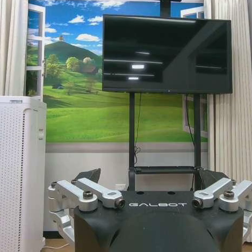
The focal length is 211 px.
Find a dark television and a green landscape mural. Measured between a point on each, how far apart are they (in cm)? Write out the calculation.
Dark television: pixel (167, 54), depth ≈ 152.3 cm
Green landscape mural: pixel (79, 101), depth ≈ 173.2 cm
Difference across the image ≈ 76.8 cm
Depth difference = 173.2 - 152.3 = 20.9 cm
Distance = √(difference across the image² + depth difference²) = √(76.8² + 20.9²) = 79.6 cm
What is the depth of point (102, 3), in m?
1.776
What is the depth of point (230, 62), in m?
1.553
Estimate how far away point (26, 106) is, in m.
1.209
